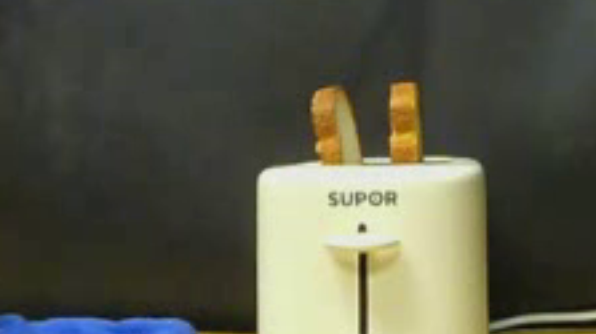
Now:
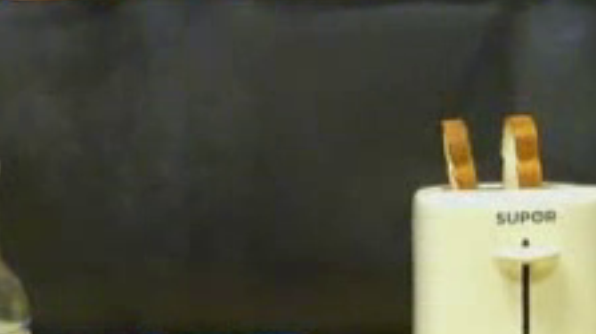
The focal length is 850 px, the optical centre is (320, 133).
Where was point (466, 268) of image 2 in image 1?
[299, 255]
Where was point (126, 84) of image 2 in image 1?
[17, 52]
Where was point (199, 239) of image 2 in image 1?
[93, 215]
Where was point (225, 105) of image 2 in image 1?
[114, 75]
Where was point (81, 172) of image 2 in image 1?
out of view
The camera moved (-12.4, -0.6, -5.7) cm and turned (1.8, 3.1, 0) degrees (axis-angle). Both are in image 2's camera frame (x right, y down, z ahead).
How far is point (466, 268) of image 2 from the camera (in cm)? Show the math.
Match in image 1: (299, 255)
Lens distortion: too large to triangulate
Estimated depth: about 50.4 cm
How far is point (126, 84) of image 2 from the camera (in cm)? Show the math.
Match in image 1: (17, 52)
Lens distortion: too large to triangulate
Estimated depth: about 72.6 cm
